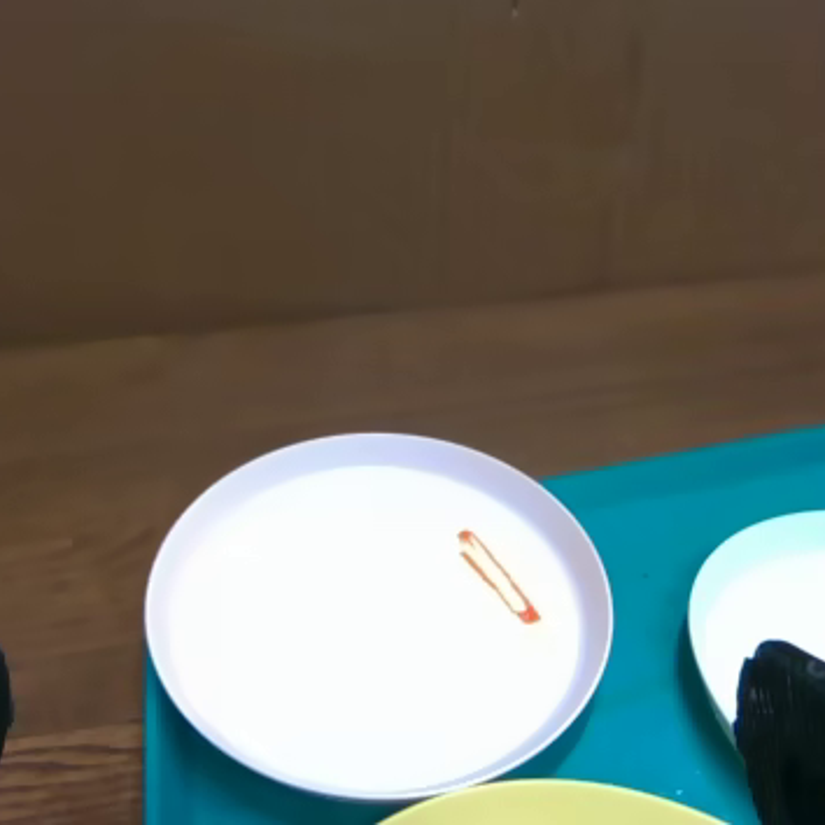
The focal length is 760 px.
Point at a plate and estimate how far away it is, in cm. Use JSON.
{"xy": [378, 616], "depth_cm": 32.2}
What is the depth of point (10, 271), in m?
0.57
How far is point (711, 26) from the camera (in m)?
0.56
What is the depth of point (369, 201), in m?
0.59
